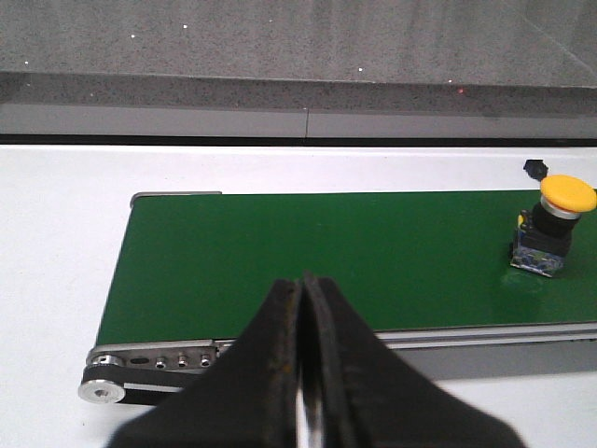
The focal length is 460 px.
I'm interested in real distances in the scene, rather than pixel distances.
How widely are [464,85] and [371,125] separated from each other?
121mm

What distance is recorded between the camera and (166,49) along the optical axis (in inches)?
22.75

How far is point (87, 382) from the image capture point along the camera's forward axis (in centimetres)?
27.8

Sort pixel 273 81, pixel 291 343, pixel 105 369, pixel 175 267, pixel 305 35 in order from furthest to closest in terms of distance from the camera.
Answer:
pixel 305 35
pixel 273 81
pixel 175 267
pixel 105 369
pixel 291 343

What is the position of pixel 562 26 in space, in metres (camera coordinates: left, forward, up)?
(-0.432, 0.755, 0.289)

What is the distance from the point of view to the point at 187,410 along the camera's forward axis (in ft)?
0.204

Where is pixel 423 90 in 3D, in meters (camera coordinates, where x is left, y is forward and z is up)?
(-0.152, 0.564, 0.139)

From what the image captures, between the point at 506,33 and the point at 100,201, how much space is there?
632 millimetres

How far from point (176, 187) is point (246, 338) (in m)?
0.463

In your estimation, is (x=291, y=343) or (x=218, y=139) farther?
(x=218, y=139)

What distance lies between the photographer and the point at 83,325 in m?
0.384

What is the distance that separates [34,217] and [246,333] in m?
0.470

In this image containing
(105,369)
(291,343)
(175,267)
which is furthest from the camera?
(175,267)

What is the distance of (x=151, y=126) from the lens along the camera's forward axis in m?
0.577

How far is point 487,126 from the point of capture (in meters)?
0.619

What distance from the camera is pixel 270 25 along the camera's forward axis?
66.9 centimetres

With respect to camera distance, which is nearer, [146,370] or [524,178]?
[146,370]

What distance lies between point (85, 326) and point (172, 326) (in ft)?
0.389

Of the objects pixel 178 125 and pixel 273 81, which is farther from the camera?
pixel 178 125

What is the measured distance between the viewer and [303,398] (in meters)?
0.108

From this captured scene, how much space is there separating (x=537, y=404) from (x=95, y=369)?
32.2 centimetres

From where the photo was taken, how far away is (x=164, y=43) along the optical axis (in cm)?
59.5

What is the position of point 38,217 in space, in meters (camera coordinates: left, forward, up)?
(0.270, 0.477, -0.014)
